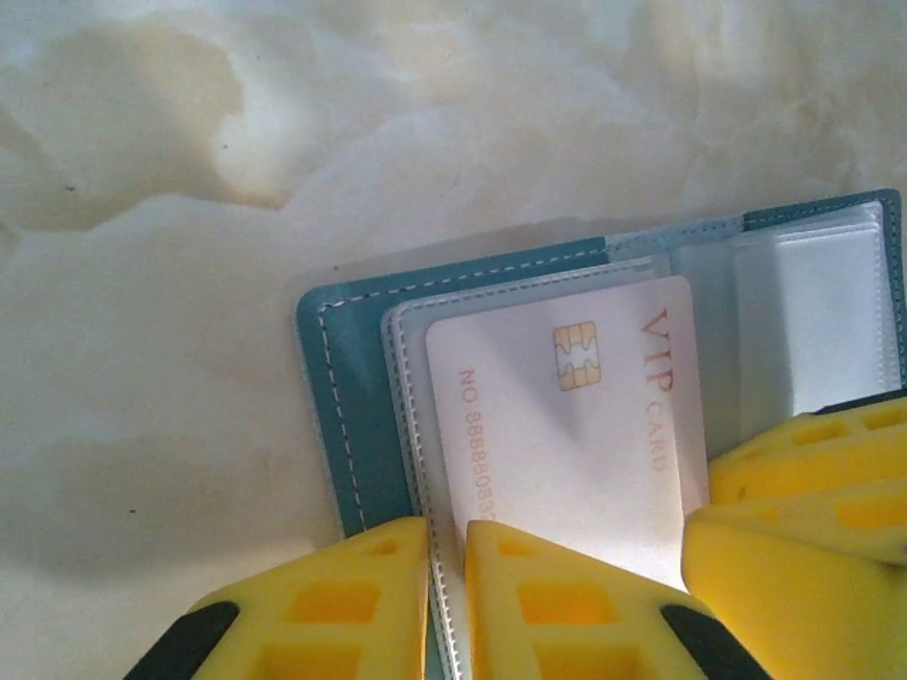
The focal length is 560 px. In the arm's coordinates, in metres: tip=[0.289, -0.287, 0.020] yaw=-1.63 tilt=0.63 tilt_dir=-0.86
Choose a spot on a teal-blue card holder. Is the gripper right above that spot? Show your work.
Teal-blue card holder: at (342, 411)
Going straight down, the gripper lands at: (448, 548)
Error right in the image ~ -0.017 m
Error up in the image ~ 0.023 m
Image right, in the arm's axes = (cos(yaw), sin(yaw)) = (cos(-1.63), sin(-1.63)) = (-0.059, -0.998)
Image up, in the arm's axes = (-sin(yaw), cos(yaw)) = (0.998, -0.059)
Move = error right * image right + error up * image up = -0.017 * (-0.059, -0.998) + 0.023 * (0.998, -0.059) = (0.024, 0.016) m
New position = tip + move = (0.289, -0.287) + (0.024, 0.016) = (0.313, -0.271) m
Length of the move = sqrt(0.024**2 + 0.016**2) = 0.029 m
Lined up (within 0.02 m)? 0.029 >= 0.02, so no
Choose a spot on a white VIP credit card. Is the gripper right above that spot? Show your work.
White VIP credit card: at (567, 427)
Going straight down, the gripper lands at: (448, 548)
Error right in the image ~ 0.021 m
Error up in the image ~ 0.019 m
Image right, in the arm's axes = (cos(yaw), sin(yaw)) = (cos(-1.63), sin(-1.63)) = (-0.059, -0.998)
Image up, in the arm's axes = (-sin(yaw), cos(yaw)) = (0.998, -0.059)
Move = error right * image right + error up * image up = 0.021 * (-0.059, -0.998) + 0.019 * (0.998, -0.059) = (0.018, -0.022) m
New position = tip + move = (0.289, -0.287) + (0.018, -0.022) = (0.307, -0.309) m
Length of the move = sqrt(0.018**2 + (-0.022)**2) = 0.028 m
Lined up (within 0.02 m)? 0.028 >= 0.02, so no
